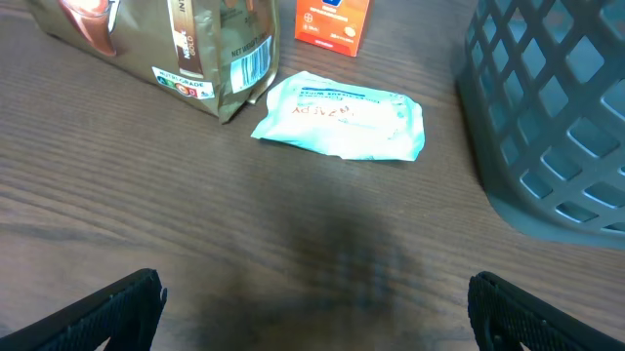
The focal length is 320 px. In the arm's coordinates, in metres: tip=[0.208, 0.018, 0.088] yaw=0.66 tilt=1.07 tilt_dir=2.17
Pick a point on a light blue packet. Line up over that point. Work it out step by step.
Light blue packet: pixel (353, 122)
Spot straight below the gripper: (292, 337)
Offset right in the picture ≈ 0.037 m
Offset up in the picture ≈ 0.140 m
Picture right, in the arm's axes = (cos(yaw), sin(yaw)) = (cos(0.66), sin(0.66)) = (0.790, 0.613)
Picture up, in the arm's axes = (-sin(yaw), cos(yaw)) = (-0.613, 0.790)
Move = offset right × picture right + offset up × picture up = 0.037 × (0.790, 0.613) + 0.140 × (-0.613, 0.790) = (-0.057, 0.133) m
Goal = tip + move = (0.208, 0.018) + (-0.057, 0.133) = (0.151, 0.151) m
Distance to move = √((-0.057)² + 0.133²) = 0.145 m
Lined up before the move (within 0.02 m)? 0.145 ≥ 0.02, so no
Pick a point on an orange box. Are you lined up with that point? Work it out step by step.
Orange box: pixel (330, 20)
Spot straight below the gripper: (292, 337)
Offset right in the picture ≈ 0.022 m
Offset up in the picture ≈ 0.268 m
Picture right, in the arm's axes = (cos(yaw), sin(yaw)) = (cos(0.66), sin(0.66)) = (0.790, 0.613)
Picture up, in the arm's axes = (-sin(yaw), cos(yaw)) = (-0.613, 0.790)
Move = offset right × picture right + offset up × picture up = 0.022 × (0.790, 0.613) + 0.268 × (-0.613, 0.790) = (-0.147, 0.225) m
Goal = tip + move = (0.208, 0.018) + (-0.147, 0.225) = (0.061, 0.243) m
Distance to move = √((-0.147)² + 0.225²) = 0.269 m
Lined up (within 0.02 m)? 0.269 ≥ 0.02, so no
